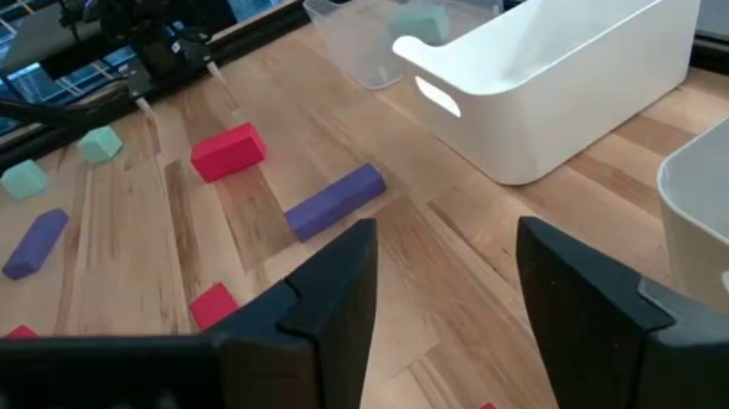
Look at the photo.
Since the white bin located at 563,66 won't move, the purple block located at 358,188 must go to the right in the image to meet it.
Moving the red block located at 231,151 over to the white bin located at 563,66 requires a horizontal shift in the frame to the right.
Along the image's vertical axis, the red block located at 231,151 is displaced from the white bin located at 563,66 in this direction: down.
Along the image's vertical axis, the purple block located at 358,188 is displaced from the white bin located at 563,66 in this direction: down.
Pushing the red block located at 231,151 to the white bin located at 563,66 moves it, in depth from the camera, closer
